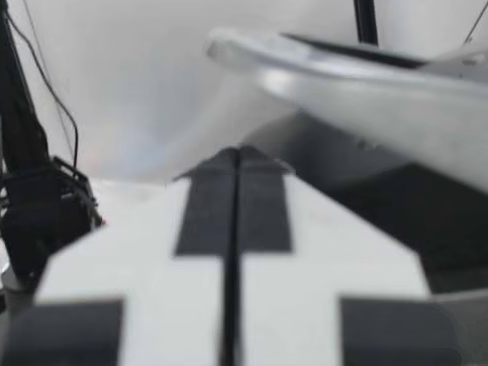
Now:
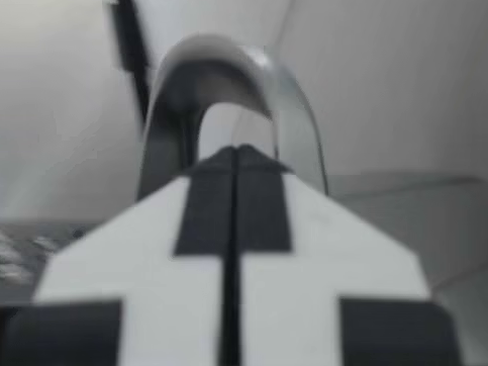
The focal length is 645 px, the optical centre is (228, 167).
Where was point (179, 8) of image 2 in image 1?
out of view
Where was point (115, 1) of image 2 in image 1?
out of view
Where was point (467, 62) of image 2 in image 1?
out of view
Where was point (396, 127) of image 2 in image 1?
out of view
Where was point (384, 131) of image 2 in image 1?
out of view
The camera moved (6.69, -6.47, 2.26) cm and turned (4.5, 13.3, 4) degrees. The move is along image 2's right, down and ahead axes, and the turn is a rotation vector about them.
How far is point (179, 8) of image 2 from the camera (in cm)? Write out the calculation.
Same point in image 1: out of view, so can't triangulate
Estimated depth ≈ 59.6 cm
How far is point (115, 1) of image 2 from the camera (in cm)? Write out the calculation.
Same point in image 1: out of view, so can't triangulate
Estimated depth ≈ 70.0 cm
